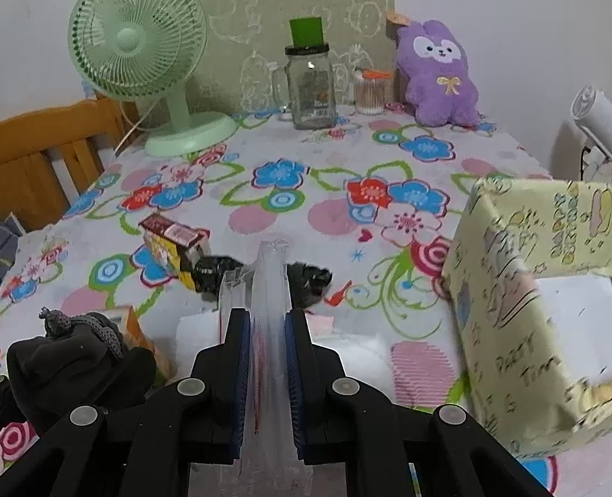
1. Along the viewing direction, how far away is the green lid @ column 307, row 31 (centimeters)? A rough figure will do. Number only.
46
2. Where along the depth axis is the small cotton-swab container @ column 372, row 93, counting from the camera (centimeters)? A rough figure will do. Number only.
56
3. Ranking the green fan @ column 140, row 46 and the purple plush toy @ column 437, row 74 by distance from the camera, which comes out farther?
purple plush toy
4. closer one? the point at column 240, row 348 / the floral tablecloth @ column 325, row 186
point at column 240, row 348
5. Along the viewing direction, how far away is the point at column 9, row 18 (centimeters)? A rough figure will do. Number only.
44
